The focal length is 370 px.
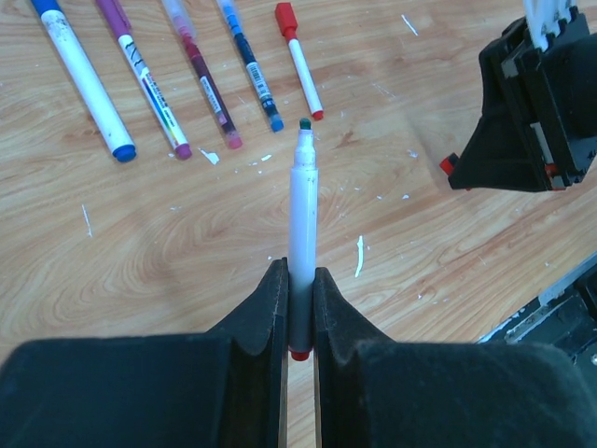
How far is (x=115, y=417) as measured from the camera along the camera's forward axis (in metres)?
0.030

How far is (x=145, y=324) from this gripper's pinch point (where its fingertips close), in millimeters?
138

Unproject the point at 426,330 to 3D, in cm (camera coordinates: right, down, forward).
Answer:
(9.9, 8.4, 29.4)

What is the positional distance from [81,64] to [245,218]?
0.151 metres

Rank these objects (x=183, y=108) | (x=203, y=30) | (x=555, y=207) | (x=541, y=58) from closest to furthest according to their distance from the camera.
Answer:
1. (x=541, y=58)
2. (x=183, y=108)
3. (x=203, y=30)
4. (x=555, y=207)

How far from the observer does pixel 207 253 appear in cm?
25.4

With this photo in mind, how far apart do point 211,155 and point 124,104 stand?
7.0cm

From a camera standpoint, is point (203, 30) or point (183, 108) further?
point (203, 30)

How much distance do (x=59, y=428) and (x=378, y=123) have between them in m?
0.328

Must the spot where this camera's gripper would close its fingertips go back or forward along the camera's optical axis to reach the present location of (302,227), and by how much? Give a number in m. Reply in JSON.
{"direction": "back", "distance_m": 0.031}

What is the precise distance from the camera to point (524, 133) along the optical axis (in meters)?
0.221

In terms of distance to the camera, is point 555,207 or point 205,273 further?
point 555,207

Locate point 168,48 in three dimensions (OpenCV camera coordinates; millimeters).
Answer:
(-105, -139, 280)

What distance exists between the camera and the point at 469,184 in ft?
0.954

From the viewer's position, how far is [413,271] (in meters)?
0.303

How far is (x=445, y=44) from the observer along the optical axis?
0.378m

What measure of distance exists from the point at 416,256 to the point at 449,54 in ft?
0.732

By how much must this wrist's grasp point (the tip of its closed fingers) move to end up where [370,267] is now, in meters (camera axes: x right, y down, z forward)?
(0.054, 0.013, 0.142)

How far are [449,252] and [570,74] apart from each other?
0.163 meters

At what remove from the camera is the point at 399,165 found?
1.061 feet

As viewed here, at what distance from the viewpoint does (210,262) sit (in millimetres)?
253

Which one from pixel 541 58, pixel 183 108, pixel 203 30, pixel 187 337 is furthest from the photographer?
pixel 203 30

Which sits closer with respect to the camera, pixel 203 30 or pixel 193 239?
pixel 193 239

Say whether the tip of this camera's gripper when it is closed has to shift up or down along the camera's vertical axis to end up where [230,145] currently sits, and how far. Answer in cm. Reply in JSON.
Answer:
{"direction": "up", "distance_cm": 8.1}

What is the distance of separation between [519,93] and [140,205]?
0.247 metres

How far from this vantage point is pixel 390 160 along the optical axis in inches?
12.67

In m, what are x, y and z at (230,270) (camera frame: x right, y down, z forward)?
(-0.052, 0.030, 0.257)
